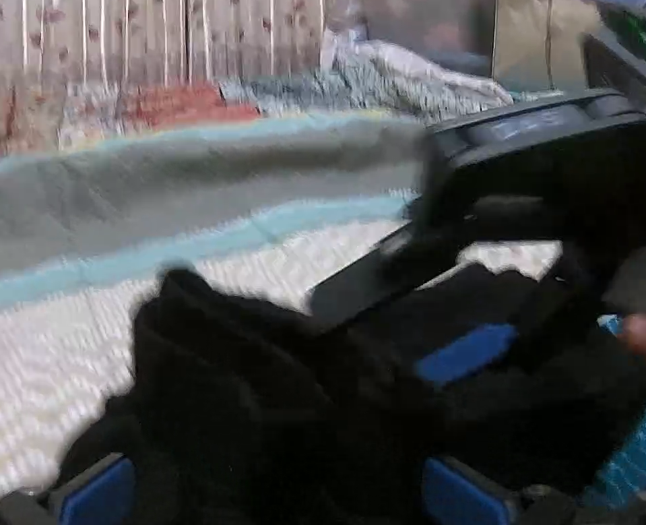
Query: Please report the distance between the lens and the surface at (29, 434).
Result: 270 millimetres
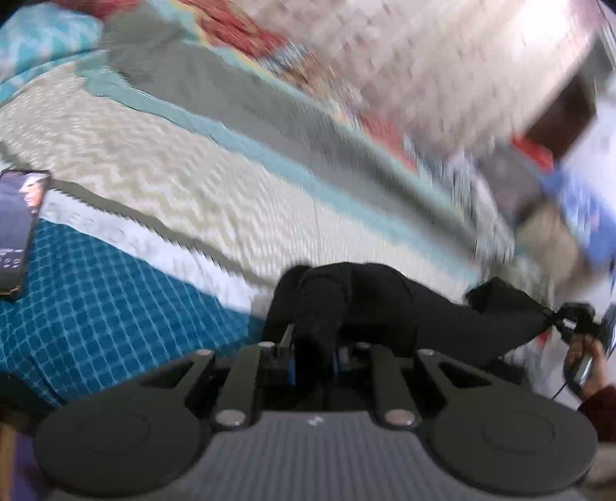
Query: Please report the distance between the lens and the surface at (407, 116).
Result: 1358 millimetres
